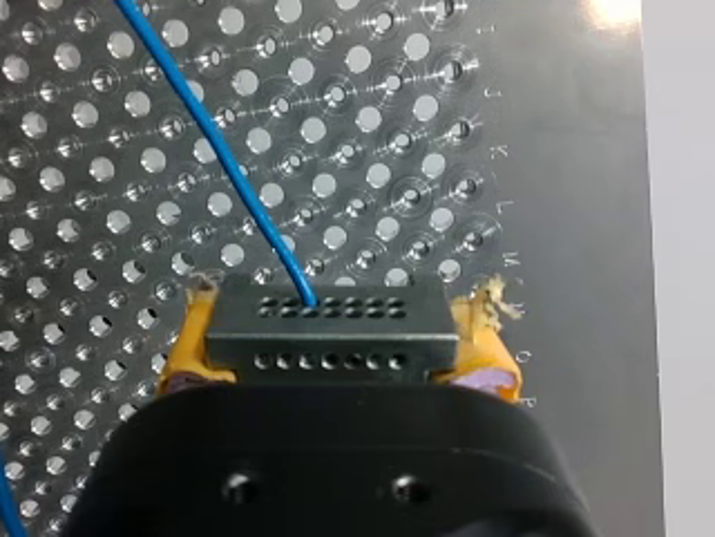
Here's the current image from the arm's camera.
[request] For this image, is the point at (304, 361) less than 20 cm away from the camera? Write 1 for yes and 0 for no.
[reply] 1
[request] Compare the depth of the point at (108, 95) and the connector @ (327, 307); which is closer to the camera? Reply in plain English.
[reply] The connector @ (327, 307) is in front.
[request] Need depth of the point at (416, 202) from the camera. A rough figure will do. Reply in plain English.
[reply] Looks like 25 cm.
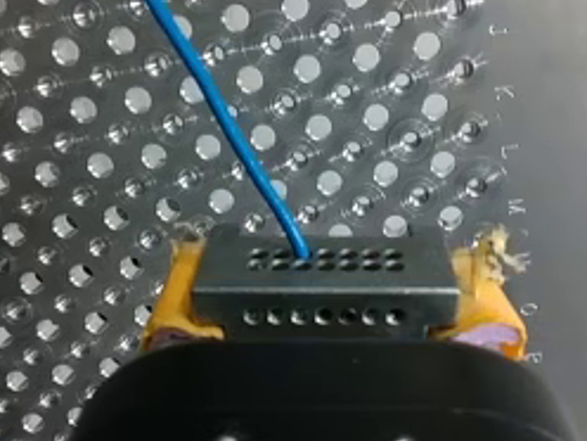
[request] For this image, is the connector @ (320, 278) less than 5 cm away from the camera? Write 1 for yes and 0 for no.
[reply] 0
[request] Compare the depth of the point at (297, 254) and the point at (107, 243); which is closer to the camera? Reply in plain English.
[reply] The point at (297, 254) is in front.
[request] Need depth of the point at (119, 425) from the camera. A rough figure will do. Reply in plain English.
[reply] Looks like 8 cm.
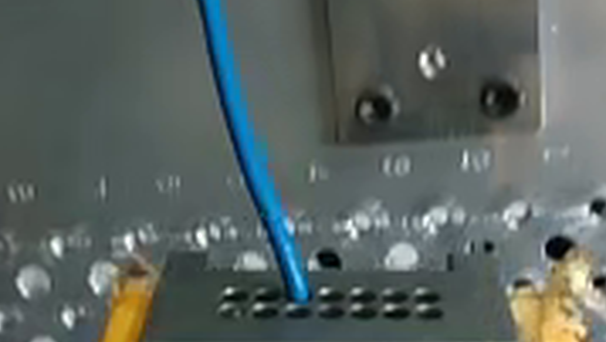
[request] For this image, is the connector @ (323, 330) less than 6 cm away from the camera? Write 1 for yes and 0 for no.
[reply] 0
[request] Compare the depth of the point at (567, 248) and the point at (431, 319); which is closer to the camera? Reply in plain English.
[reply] The point at (431, 319) is in front.
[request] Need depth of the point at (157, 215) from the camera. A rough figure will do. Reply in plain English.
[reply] Looks like 27 cm.
